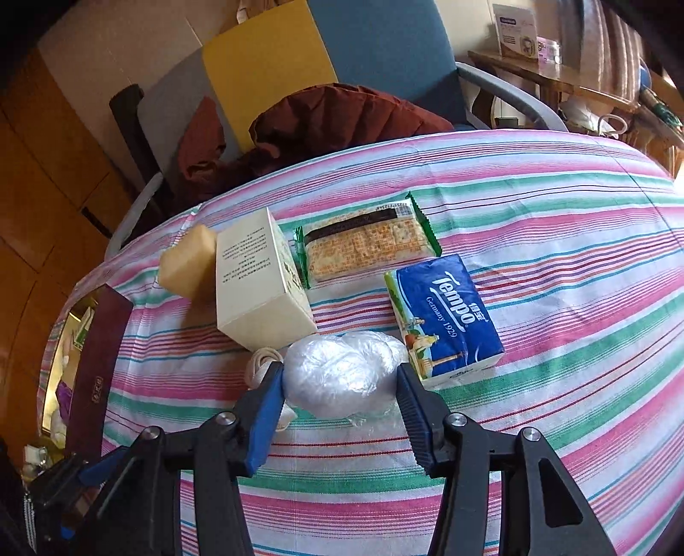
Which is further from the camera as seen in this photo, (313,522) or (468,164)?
(468,164)

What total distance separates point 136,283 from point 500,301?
448 millimetres

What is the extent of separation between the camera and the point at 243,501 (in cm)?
12.8

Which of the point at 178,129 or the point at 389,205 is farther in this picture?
the point at 178,129

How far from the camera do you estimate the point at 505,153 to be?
23.0 cm

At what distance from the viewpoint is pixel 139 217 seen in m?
0.692

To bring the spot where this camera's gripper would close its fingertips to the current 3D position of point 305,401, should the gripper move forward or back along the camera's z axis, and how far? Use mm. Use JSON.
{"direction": "back", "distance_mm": 21}

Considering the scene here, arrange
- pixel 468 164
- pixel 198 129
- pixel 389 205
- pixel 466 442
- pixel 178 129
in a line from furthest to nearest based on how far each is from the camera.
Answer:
pixel 178 129
pixel 198 129
pixel 468 164
pixel 389 205
pixel 466 442

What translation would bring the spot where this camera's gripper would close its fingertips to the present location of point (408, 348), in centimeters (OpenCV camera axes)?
(3.5, -1.0, 0.6)

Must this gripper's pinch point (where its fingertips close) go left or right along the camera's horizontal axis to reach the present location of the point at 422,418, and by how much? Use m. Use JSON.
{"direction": "right", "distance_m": 0.027}

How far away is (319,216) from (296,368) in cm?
18.0

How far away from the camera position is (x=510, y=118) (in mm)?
867

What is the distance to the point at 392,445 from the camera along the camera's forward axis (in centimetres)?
13.1

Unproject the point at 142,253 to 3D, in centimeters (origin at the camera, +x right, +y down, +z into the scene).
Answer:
(-34.9, -8.0, 36.3)

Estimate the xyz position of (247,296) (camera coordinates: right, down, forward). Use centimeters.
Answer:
(-5.6, -0.1, 15.1)

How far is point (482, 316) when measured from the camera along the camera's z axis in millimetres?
131

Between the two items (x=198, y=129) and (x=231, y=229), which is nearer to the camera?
(x=231, y=229)

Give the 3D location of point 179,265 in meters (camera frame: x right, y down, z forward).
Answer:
(-0.128, -0.026, 0.180)

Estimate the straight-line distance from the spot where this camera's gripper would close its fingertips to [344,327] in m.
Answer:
0.052

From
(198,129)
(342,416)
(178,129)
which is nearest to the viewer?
(342,416)

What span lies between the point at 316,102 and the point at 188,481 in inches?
21.69

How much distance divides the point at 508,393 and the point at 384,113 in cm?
44.2

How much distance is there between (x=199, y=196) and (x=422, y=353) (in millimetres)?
678

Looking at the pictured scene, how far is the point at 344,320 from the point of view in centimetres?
18.3

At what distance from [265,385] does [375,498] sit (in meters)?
0.094

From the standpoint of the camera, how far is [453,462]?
6.0 centimetres

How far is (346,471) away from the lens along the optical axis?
5.07 inches
